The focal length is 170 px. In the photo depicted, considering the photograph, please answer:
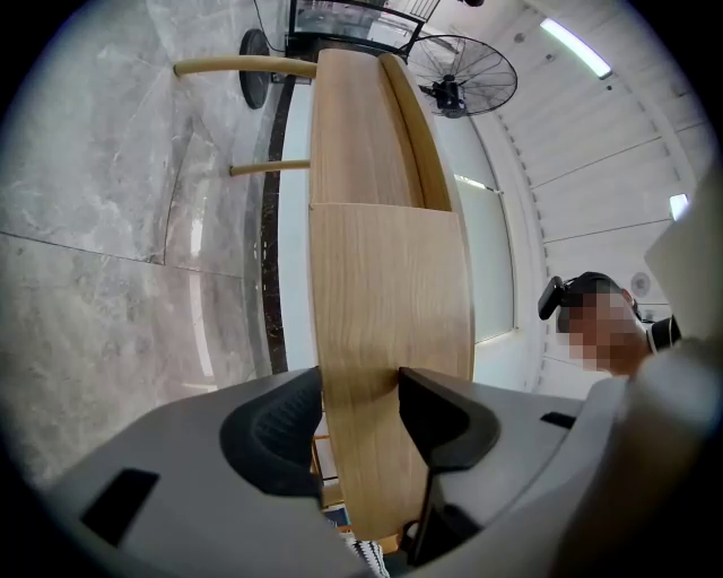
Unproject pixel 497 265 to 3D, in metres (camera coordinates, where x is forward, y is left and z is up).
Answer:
(1.829, -1.735, 0.228)

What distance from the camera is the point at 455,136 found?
1896mm

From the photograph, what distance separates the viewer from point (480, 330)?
5.480ft

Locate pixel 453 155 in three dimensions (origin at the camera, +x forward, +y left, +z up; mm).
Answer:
(1805, -1242, 1722)

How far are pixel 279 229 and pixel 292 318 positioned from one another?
593 millimetres

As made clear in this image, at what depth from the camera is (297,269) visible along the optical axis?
108.1 cm

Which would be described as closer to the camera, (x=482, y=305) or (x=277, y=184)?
(x=277, y=184)

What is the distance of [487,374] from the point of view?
4.629ft

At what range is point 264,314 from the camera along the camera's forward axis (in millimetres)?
1002

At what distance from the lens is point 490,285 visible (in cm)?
176.2

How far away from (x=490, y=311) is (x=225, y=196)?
8.229ft

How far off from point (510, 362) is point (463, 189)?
7.160ft

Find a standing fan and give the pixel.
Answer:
[463, 78]

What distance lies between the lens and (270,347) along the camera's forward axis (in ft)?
3.327

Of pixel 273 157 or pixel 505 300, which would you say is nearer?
pixel 273 157

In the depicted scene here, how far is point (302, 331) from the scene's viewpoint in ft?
3.533

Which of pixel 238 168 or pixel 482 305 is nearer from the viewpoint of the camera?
pixel 238 168

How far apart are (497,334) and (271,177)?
9.208 ft
